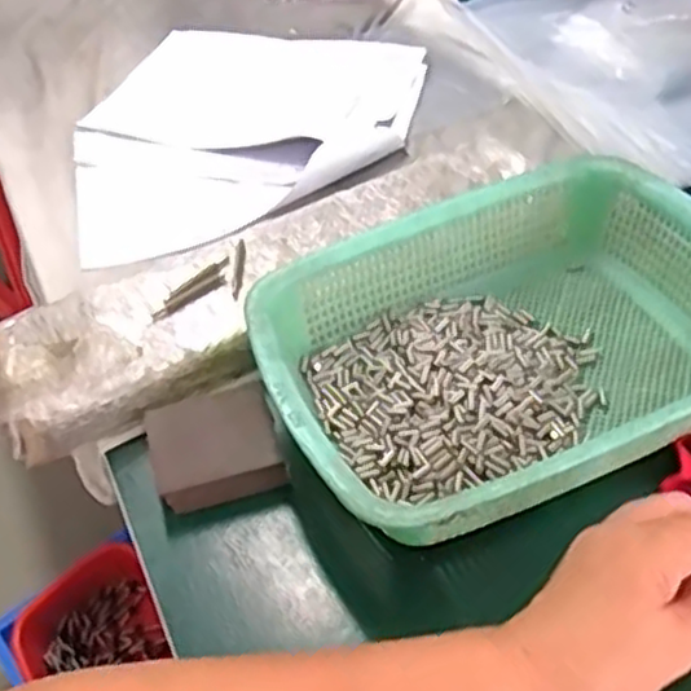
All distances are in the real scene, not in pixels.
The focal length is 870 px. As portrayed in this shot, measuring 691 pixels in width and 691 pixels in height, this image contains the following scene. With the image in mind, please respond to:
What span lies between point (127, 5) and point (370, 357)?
0.669 meters

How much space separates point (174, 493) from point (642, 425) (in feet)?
0.885

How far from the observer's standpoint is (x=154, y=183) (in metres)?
0.760

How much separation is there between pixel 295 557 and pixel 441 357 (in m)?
0.162

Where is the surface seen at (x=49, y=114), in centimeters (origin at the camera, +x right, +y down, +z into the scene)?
(-29.4, -23.0, 85.1)

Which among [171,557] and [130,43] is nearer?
[171,557]

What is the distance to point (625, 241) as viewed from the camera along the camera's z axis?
62.0cm

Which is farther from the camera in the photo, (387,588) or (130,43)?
(130,43)

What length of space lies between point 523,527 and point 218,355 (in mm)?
225

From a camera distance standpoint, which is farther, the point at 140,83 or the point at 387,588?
the point at 140,83

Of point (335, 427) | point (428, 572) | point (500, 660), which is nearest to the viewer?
point (500, 660)

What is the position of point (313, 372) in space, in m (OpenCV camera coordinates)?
(-0.022, 0.018, 0.586)

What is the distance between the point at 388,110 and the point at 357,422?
15.32 inches

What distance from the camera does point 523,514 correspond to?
505 millimetres

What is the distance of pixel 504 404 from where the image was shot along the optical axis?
21.32 inches

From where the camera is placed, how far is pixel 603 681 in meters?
0.383

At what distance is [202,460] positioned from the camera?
0.529 m

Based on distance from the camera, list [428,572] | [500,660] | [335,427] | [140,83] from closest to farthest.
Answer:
[500,660], [428,572], [335,427], [140,83]

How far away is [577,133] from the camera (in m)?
0.790

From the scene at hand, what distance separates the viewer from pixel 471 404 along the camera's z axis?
537 millimetres

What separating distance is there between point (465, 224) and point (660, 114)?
0.286m

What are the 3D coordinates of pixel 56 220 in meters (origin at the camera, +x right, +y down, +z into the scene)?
(-0.249, -0.107, 0.735)

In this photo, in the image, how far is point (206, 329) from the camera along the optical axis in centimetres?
59.5
